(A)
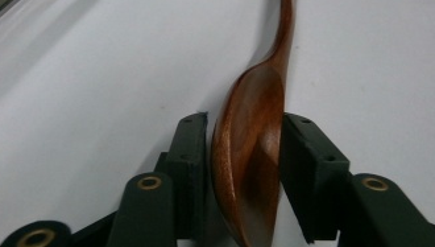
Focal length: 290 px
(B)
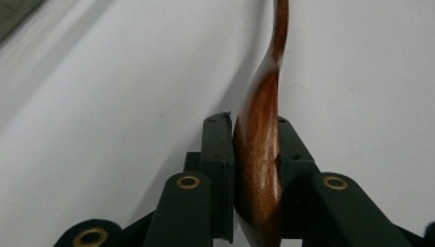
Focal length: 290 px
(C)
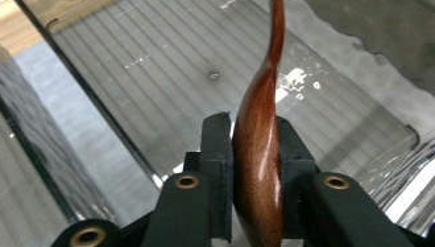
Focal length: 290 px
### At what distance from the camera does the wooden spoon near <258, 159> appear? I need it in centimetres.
7.9 centimeters

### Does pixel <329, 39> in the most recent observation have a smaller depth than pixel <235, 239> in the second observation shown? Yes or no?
no

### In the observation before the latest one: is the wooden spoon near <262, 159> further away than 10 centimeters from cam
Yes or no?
no

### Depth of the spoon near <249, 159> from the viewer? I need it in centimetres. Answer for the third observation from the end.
8.3 centimeters

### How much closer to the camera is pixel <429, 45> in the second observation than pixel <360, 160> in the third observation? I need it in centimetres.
2.6 centimeters

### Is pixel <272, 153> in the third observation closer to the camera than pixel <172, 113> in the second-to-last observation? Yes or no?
yes

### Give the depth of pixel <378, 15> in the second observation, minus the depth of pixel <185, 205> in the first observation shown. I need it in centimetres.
9.2 centimeters

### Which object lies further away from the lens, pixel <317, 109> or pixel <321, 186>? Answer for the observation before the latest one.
pixel <317, 109>

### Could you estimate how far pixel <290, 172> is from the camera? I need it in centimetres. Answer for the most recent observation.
7.7 centimeters

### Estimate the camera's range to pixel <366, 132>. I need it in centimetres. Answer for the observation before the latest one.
13.3 centimeters

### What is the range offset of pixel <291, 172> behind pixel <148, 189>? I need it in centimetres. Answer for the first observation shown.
2.0 centimeters

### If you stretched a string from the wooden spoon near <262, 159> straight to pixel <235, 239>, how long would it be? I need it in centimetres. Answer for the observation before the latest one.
4.0 centimeters

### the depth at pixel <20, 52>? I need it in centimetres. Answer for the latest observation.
21.7 centimeters

